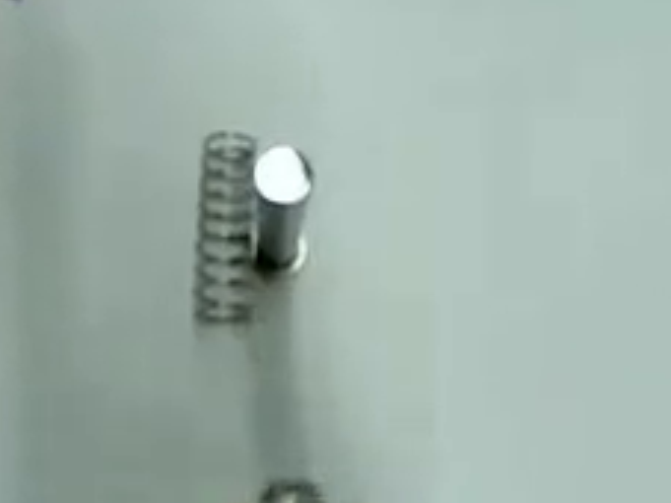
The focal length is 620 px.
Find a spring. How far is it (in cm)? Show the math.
Position in the image: (223, 223)
Edge pixels: (222, 323), (226, 131)
Size in the image = sqrt((226 - 222)^2 + (323 - 131)^2) = 192 px
Physical size: about 5.7 cm
Distance from the camera = focal length * physical size / size in the image = 620 * 5.7 / 192 = 18.4 cm
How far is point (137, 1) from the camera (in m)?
0.199
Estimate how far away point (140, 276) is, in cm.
17.0
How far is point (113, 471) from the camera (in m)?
0.153
